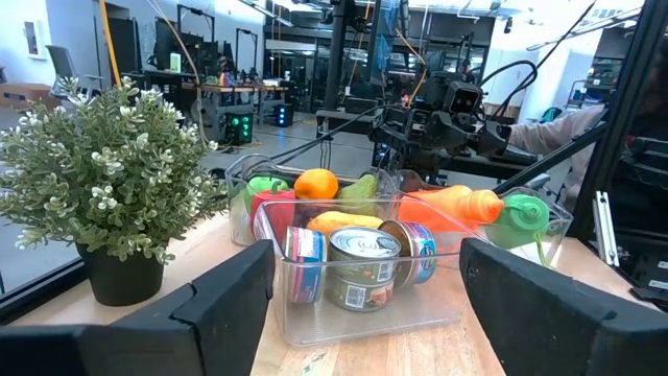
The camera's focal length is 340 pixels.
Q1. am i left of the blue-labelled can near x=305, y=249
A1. No.

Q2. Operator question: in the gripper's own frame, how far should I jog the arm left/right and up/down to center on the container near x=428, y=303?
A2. It's 4 inches right and 8 inches down in the gripper's frame.

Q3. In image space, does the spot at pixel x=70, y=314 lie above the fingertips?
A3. No.

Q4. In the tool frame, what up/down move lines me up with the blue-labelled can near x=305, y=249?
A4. Move 5 inches down.

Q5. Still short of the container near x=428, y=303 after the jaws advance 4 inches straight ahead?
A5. Yes.

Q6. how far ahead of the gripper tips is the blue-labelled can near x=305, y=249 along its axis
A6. That'd be 9 inches.

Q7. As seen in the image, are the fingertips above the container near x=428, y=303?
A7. Yes.

